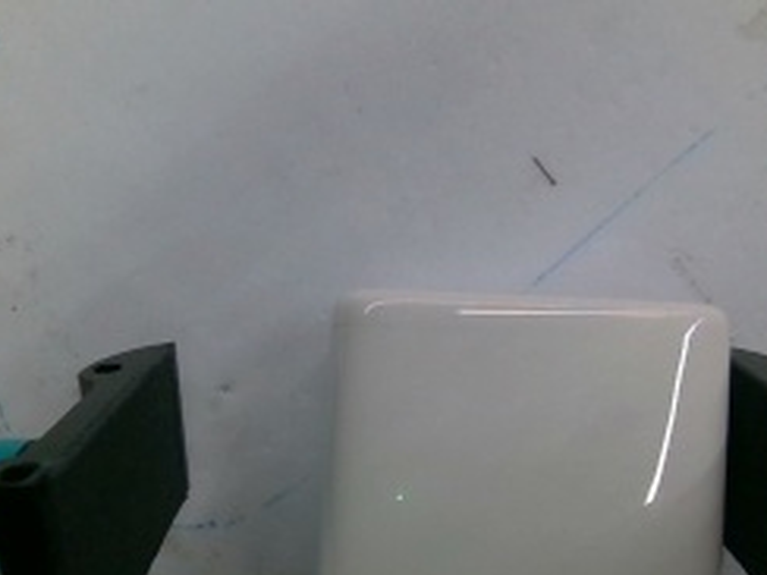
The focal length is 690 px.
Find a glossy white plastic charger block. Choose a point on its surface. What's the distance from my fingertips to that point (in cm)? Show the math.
Where the fingertips would meet: at (435, 389), depth ≈ 11.2 cm
Glossy white plastic charger block: at (520, 567), depth ≈ 7.6 cm
Ahead = object depth - fingertip depth = 7.6 - 11.2 = -3.6 cm
Right of the fingertips ≈ 0.6 cm
Down from the fingertips ≈ 1.9 cm
Straight-line distance = sqrt(ahead^2 + right^2 + down^2) = sqrt((-3.6)^2 + 0.6^2 + 1.9^2) = 4.1 cm
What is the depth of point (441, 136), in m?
0.105
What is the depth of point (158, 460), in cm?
8.8
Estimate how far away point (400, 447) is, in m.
0.078
